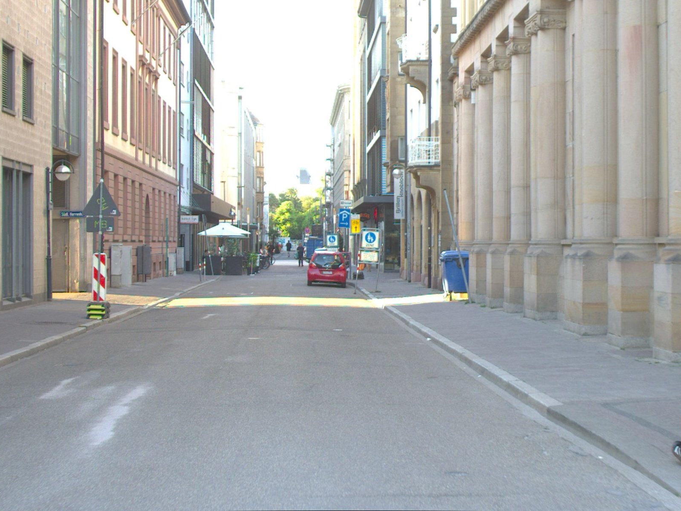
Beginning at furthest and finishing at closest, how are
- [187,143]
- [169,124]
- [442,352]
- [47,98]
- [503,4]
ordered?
[187,143], [169,124], [47,98], [503,4], [442,352]

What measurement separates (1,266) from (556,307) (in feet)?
38.6

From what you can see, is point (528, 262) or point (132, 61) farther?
point (132, 61)

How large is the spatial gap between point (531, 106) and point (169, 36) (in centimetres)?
3744

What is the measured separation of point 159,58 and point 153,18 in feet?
5.74

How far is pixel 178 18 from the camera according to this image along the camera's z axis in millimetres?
70635

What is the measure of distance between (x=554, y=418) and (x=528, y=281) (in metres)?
19.0

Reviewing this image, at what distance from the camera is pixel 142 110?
2217 inches

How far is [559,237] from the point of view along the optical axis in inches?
1101

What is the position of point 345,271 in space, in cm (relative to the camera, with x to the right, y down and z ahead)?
(19, 63, 5937)

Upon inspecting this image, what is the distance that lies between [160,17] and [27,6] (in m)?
30.3

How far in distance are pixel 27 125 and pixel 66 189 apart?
5361 millimetres

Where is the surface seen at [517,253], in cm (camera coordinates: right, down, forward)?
(420, -5, 3452)

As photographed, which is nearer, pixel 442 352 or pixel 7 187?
pixel 442 352

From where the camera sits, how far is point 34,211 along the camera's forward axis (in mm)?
34848

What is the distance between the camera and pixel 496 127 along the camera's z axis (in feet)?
124

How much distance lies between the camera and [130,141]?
5282 centimetres

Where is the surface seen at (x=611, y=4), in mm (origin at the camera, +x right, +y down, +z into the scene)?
(4352, -4009, 23417)

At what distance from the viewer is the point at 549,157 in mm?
28732

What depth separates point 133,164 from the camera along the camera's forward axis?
52884 millimetres

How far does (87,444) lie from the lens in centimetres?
1082

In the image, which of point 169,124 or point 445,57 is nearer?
point 445,57

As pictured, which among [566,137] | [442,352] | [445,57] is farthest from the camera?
[445,57]
